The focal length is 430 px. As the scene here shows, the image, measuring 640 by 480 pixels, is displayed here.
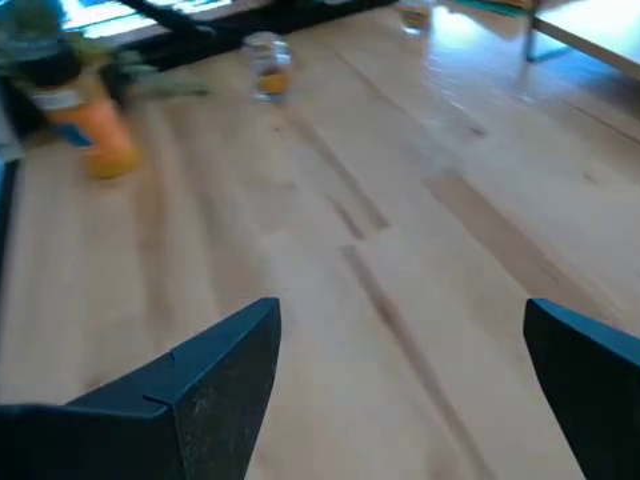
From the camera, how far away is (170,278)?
1.049ft

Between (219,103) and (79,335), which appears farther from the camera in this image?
(219,103)

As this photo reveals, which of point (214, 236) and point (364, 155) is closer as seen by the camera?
point (214, 236)

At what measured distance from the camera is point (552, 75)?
0.42 metres

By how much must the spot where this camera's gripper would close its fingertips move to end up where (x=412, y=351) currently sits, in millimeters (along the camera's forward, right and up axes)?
(138, 32, -45)

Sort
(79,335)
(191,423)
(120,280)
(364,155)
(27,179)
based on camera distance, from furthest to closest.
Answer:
1. (27,179)
2. (364,155)
3. (120,280)
4. (79,335)
5. (191,423)

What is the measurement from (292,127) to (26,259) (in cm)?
24.8

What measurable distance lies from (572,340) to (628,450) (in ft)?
0.07

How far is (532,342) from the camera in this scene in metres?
0.10

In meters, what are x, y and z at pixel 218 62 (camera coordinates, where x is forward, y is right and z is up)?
(0.566, -0.128, 0.227)

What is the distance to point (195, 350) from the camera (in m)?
0.08

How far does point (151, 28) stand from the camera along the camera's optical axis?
0.62 m

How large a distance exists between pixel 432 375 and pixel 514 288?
7.9 cm

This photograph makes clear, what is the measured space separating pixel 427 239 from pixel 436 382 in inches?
4.19

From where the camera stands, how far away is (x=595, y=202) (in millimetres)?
297

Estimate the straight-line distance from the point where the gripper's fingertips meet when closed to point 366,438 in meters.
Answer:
0.14

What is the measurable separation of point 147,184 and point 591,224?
1.198 ft

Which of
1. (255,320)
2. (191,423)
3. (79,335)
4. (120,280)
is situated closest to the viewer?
(191,423)

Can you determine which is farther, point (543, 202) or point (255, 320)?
point (543, 202)

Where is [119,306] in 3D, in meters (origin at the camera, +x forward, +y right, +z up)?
(0.310, -0.136, -0.045)

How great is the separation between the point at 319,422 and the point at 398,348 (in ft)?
0.20

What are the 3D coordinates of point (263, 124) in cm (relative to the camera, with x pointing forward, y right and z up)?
(44.3, -5.5, 11.6)

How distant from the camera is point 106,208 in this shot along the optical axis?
39.1cm

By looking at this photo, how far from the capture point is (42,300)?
32.7 cm

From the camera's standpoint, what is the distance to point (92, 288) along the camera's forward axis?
0.33 meters

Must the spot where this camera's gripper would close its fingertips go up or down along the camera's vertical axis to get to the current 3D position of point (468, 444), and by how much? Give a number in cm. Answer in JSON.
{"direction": "down", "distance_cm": 8.2}

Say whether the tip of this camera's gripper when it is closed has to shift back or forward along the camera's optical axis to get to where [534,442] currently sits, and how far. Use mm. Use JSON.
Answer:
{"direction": "forward", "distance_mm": 93}
